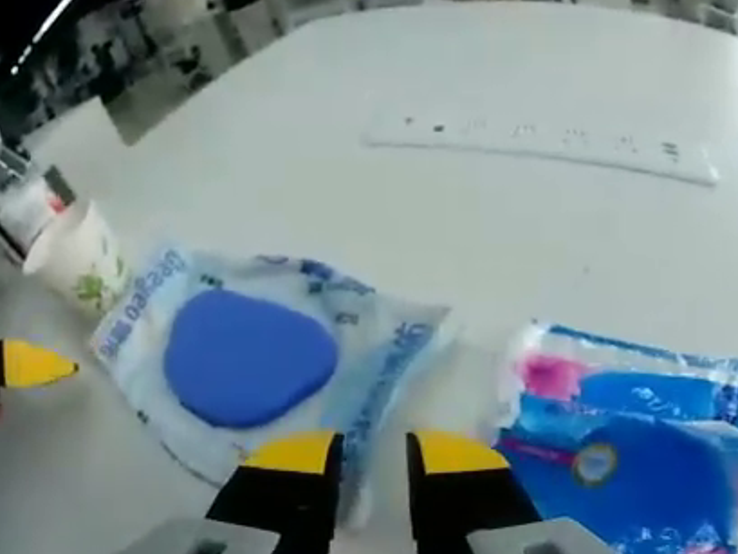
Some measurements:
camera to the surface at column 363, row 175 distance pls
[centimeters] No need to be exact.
around 28 centimeters
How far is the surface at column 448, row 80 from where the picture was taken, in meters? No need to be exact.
around 0.36 meters
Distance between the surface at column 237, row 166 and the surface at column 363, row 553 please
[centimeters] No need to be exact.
around 33 centimeters
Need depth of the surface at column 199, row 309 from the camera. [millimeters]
around 210 millimeters
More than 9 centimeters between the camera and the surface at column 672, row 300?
yes
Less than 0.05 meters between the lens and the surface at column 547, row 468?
no
